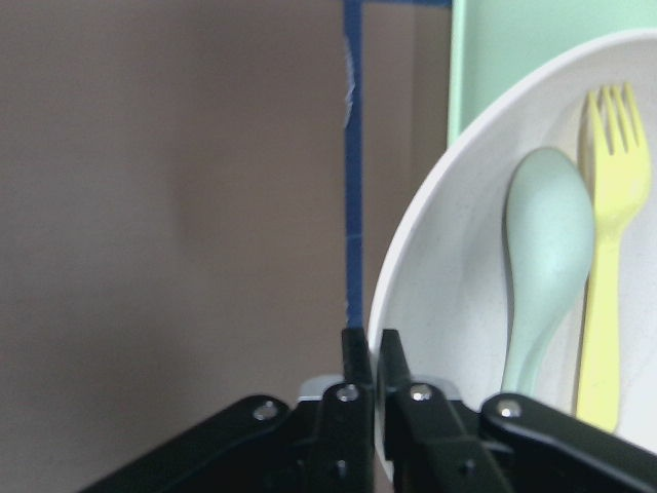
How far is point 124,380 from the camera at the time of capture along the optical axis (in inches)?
9.07

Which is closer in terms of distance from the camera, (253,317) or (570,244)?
(570,244)

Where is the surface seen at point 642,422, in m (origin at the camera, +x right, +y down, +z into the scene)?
(0.147, 0.085, 0.230)

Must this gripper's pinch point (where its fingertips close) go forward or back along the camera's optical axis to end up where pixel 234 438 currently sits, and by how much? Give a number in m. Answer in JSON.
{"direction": "back", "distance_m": 0.062}

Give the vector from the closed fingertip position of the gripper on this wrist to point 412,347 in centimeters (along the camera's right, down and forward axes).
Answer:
(1.6, -0.1, 1.6)

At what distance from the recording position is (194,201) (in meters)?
0.228

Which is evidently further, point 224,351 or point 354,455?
point 224,351

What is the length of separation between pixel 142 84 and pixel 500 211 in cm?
16.4

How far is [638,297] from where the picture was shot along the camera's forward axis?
223 millimetres

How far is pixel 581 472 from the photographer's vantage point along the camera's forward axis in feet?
0.288

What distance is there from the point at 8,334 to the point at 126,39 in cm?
13.9

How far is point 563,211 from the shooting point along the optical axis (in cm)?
17.5

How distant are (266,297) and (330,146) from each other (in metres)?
0.084

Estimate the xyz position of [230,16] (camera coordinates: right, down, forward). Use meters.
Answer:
(-0.050, -0.106, 0.223)

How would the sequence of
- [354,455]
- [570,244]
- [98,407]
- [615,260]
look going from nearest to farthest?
[354,455]
[570,244]
[615,260]
[98,407]

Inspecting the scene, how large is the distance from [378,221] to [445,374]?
0.337 ft

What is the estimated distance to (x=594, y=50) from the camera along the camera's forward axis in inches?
6.35

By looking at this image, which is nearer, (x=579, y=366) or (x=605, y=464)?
(x=605, y=464)

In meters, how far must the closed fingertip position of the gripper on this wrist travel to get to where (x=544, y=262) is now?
0.075

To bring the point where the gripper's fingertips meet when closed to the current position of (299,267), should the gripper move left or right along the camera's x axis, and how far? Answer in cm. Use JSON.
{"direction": "left", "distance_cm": 3.1}

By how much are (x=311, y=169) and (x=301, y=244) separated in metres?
0.039

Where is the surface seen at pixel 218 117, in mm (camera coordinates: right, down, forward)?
(-56, -60, 227)

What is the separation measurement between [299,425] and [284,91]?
0.575 feet

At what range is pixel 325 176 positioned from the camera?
25.0 cm

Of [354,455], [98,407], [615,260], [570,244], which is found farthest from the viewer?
[98,407]

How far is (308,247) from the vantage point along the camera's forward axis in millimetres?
250

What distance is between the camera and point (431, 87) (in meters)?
0.261
